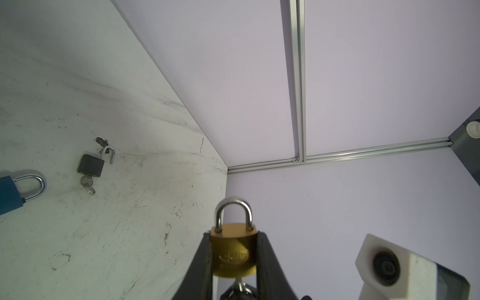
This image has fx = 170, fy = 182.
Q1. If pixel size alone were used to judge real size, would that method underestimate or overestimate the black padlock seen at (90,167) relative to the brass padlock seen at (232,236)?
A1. underestimate

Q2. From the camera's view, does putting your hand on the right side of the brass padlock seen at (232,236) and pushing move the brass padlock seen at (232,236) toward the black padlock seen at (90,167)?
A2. yes

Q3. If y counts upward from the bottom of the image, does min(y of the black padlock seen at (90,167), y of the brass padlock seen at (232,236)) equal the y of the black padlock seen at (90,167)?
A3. no

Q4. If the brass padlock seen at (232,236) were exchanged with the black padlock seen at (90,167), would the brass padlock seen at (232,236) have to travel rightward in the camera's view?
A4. no

